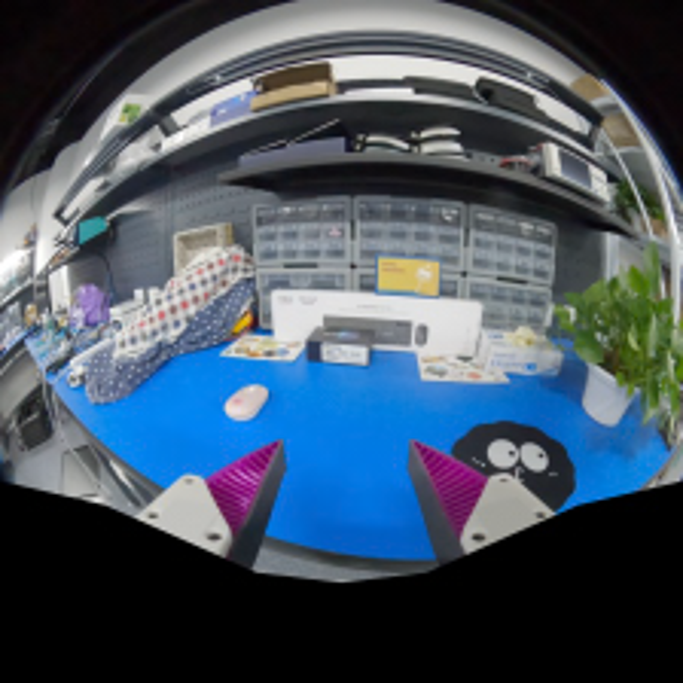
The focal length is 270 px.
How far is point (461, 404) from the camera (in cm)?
44.6
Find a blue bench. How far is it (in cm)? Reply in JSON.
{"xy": [352, 428], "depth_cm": 39.8}
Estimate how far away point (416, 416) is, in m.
0.422
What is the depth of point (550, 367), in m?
0.504
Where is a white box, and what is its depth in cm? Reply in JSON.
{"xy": [373, 315], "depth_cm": 64.6}
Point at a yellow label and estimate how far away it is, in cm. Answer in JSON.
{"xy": [407, 275], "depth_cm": 59.5}
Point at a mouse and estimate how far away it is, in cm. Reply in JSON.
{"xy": [248, 400], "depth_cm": 41.3}
